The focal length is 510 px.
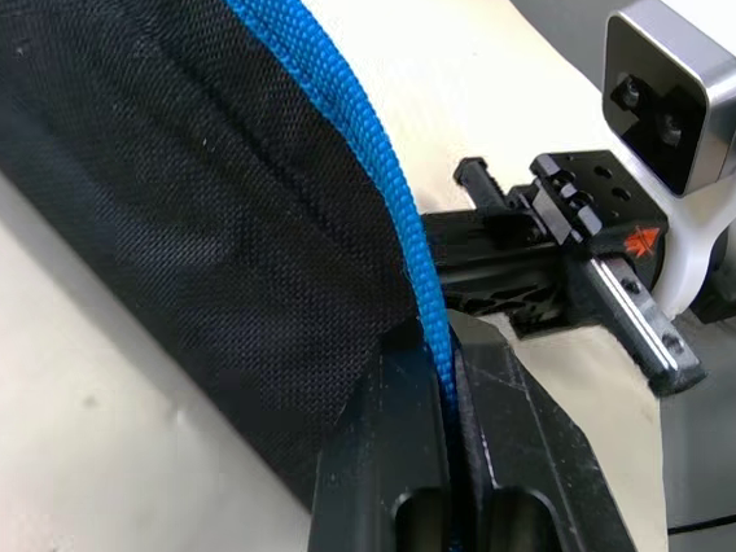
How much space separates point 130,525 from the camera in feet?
0.374

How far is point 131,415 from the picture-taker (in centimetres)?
12.6

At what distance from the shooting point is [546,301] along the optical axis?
16.8 centimetres

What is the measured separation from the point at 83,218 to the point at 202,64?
0.062m

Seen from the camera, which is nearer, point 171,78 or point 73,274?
point 171,78

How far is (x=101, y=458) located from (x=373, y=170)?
0.308 ft

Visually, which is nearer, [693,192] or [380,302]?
[380,302]

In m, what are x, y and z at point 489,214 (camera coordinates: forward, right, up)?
(0.168, 0.040, 0.020)

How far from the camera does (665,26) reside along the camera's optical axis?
12.3 centimetres

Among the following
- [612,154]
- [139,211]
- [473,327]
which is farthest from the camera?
[612,154]

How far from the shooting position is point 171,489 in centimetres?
12.1

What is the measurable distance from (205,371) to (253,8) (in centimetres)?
8.3

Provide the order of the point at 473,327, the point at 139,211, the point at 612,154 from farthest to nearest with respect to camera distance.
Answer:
1. the point at 612,154
2. the point at 139,211
3. the point at 473,327

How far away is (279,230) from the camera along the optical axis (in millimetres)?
100

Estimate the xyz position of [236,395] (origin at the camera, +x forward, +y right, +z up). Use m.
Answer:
(0.119, -0.030, -0.028)

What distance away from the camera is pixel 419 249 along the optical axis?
0.076 m

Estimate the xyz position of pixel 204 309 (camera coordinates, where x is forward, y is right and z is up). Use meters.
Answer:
(0.120, -0.038, -0.008)

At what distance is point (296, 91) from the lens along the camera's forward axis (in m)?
0.086

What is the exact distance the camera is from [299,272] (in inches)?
4.01

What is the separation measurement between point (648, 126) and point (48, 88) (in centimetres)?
15.5

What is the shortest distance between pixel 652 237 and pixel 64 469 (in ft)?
0.547

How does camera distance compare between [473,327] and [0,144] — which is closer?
[473,327]

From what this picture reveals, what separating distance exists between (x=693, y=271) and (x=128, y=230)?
0.539ft
